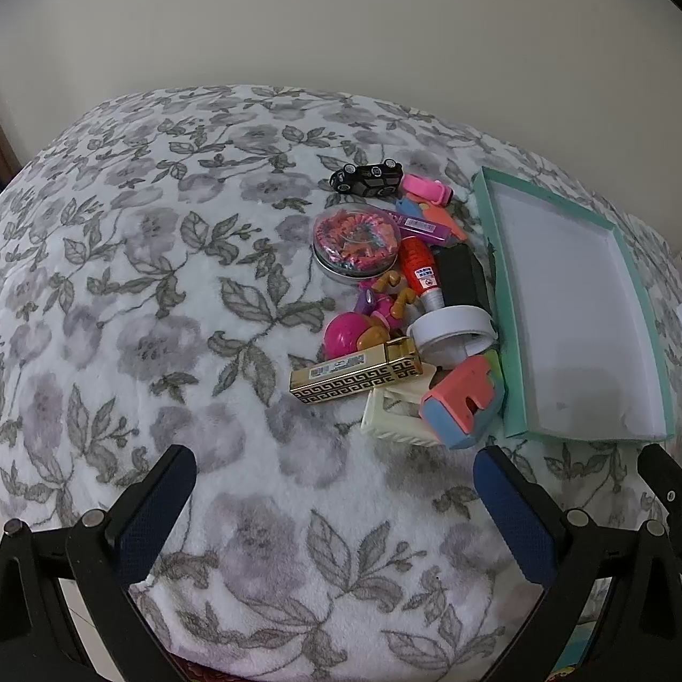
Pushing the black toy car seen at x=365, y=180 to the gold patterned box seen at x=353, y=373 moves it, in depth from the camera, closer
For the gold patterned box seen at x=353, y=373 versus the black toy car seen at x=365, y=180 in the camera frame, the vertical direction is down.
